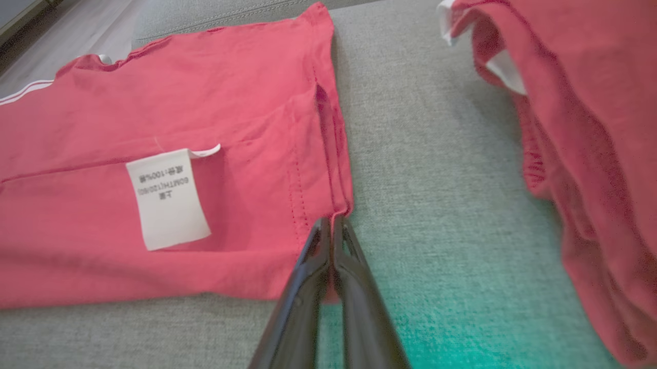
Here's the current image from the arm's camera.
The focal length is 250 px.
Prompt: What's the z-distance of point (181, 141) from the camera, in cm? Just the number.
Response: 14.2

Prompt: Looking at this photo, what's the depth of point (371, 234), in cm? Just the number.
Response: 10.0

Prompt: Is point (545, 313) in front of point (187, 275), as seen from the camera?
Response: yes

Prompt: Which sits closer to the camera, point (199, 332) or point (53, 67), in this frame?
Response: point (199, 332)

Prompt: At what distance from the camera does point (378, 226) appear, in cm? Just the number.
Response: 10.1

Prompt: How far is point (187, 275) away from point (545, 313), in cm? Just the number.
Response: 12.9

